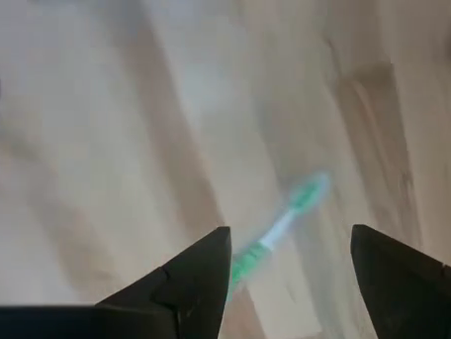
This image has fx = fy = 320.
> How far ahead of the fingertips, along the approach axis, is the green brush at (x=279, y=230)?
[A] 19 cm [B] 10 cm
B
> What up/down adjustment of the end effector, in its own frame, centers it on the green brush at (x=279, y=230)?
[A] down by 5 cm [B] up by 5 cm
A
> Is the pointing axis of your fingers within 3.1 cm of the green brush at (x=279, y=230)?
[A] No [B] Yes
A
